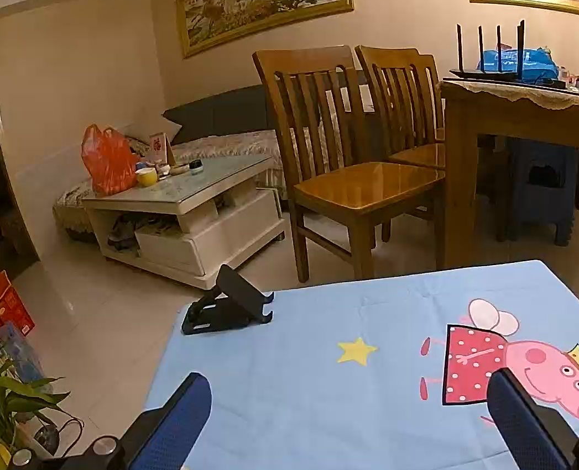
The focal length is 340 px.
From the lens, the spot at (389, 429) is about 1.0 ft away.
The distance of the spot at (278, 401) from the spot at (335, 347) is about 0.4 ft.
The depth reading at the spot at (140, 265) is 5.7 ft.
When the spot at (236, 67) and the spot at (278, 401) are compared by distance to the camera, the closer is the spot at (278, 401).
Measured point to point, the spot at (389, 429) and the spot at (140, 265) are 5.7 ft apart.
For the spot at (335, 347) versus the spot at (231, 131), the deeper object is the spot at (231, 131).
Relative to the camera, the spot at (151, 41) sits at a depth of 10.6 ft.
